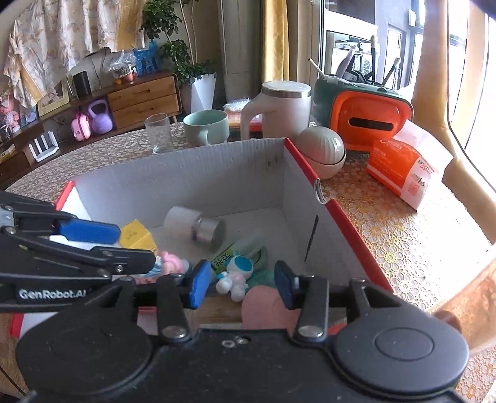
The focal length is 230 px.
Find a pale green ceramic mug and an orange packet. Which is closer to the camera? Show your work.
Pale green ceramic mug: at (206, 127), depth ~ 37.5 cm
Orange packet: at (400, 170), depth ~ 30.5 cm
Depths: 30.5 < 37.5
Closer to the camera: orange packet
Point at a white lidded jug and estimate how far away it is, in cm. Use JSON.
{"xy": [285, 108], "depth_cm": 34.6}
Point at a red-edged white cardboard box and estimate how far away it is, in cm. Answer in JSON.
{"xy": [192, 177], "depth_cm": 26.5}
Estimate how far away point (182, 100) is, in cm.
155.5
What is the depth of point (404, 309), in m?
0.058
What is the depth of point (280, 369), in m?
0.044
